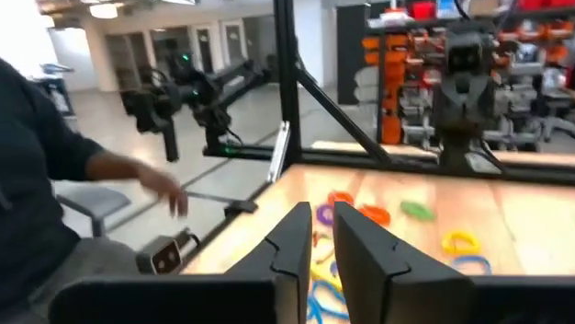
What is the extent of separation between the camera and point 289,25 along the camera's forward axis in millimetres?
633

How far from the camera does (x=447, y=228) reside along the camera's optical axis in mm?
446

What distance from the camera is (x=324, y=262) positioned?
392 mm

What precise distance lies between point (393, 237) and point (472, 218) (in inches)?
18.84

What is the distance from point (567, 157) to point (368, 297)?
2.591 ft

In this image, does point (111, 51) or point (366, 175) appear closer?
point (366, 175)

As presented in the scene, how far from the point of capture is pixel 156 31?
4.684 meters

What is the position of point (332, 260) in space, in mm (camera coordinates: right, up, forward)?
(60, -132, 397)

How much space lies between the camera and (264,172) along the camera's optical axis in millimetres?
727

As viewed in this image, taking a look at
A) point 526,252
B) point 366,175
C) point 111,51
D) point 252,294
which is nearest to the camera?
point 252,294

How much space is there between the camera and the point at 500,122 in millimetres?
1911

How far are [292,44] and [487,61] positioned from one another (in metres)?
0.377

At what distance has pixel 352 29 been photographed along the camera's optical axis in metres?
3.840

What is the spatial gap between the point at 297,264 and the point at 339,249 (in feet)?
0.116

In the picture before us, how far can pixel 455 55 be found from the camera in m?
0.425

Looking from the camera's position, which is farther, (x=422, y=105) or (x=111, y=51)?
(x=111, y=51)

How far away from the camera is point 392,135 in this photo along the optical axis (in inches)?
100.68

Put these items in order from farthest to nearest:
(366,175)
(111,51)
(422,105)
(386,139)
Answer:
(111,51)
(386,139)
(422,105)
(366,175)

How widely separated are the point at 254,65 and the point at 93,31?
4866 mm

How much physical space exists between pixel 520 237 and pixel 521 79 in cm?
183.6

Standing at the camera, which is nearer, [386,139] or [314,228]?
[314,228]

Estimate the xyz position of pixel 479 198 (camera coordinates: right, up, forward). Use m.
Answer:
(0.345, -0.065, 0.521)

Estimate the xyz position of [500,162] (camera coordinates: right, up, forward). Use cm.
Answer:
(43.7, -0.1, 59.6)
